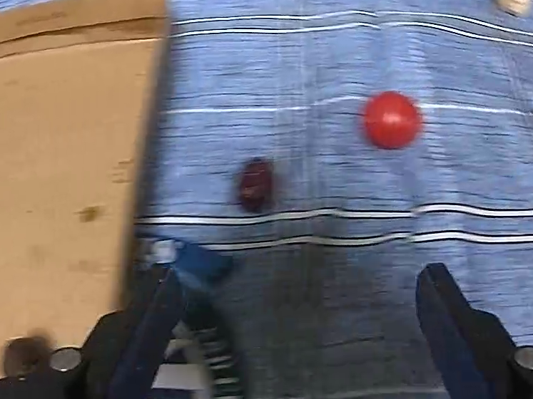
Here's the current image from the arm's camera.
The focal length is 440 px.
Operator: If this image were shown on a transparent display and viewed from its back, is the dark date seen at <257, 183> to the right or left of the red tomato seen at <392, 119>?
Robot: Right
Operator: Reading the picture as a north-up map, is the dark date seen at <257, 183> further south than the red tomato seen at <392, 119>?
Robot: Yes
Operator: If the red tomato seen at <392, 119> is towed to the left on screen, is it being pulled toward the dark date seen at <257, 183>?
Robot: Yes
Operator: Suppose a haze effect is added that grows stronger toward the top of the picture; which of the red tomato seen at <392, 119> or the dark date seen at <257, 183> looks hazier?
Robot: The red tomato
